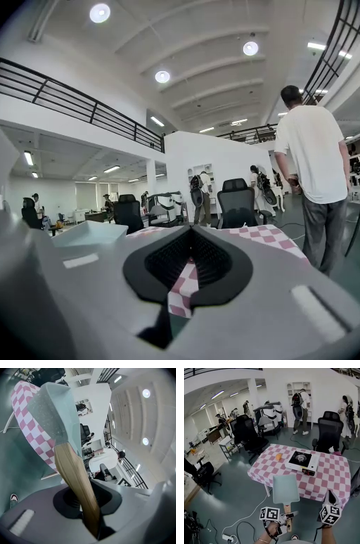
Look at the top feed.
What distance separates the spot at (x=188, y=210) from the camera (feet)? A rough figure will do. Digits only. Answer: 12
What distance separates the spot at (x=237, y=164) from the camera (feet)? A rough figure will do. Digits only. Answer: 11
What distance separates the spot at (x=109, y=112) from the camera (feet)? A rough figure will do. Digits only. Answer: 9
What distance separates the spot at (x=196, y=118) from the camera (feet)? A rough figure will do. Digits only. Answer: 23
What distance separates the spot at (x=186, y=148) from the camera (feet)? A rough figure will do. Digits only. Answer: 14
What distance separates the spot at (x=269, y=131) from the camera (feet)? A rough figure will do. Digits only. Answer: 13
